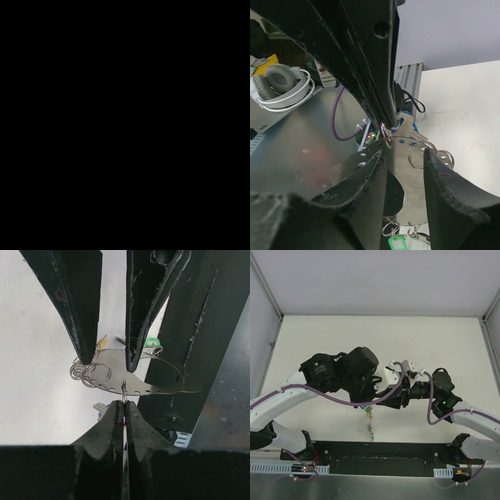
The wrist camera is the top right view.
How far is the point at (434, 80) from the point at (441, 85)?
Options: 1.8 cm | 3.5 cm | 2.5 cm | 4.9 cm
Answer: 3.5 cm
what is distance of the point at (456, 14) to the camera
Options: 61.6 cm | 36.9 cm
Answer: 61.6 cm
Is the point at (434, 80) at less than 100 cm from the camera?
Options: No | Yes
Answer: Yes
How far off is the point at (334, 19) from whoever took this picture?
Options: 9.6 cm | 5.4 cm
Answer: 9.6 cm
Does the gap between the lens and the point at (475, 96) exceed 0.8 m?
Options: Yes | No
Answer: No
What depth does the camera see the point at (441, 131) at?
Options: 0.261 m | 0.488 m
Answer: 0.488 m
